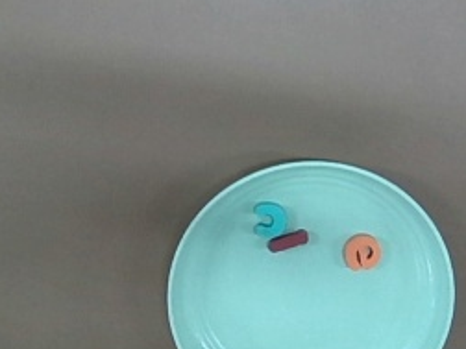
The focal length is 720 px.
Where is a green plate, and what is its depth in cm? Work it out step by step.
Pixel: (306, 342)
Edge pixels: (169, 295), (453, 295)
Apparent span = 453 - 169 = 284 px
Actual span ~ 19.7 cm
Distance = focal length * actual span / apparent span = 720 * 19.7 / 284 = 49.9 cm
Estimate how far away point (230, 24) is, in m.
0.49
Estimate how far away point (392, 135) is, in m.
0.50
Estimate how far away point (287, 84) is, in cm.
49.4
